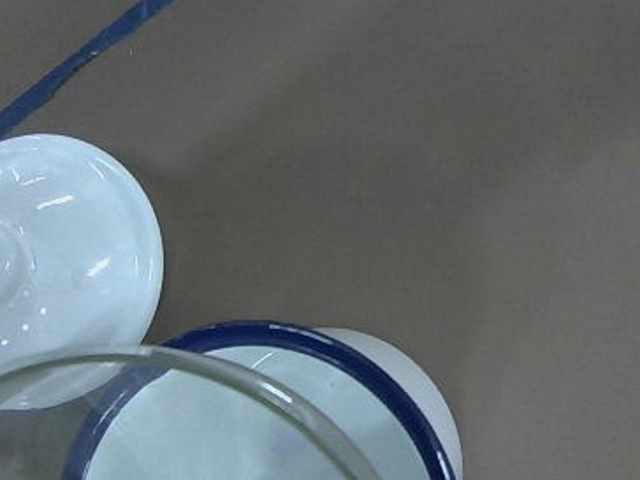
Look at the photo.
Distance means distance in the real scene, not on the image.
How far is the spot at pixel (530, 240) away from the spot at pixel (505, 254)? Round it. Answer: About 1 cm.
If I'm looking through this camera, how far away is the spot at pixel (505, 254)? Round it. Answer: That's 30 cm.
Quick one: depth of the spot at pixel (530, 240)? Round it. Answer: The spot at pixel (530, 240) sits about 30 cm away.
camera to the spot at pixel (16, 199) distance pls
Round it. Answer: I'd estimate 33 cm.
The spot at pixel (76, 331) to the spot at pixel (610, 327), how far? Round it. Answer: Best guess: 20 cm.
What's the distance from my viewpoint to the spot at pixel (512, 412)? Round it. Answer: The camera is 30 cm from the spot at pixel (512, 412).
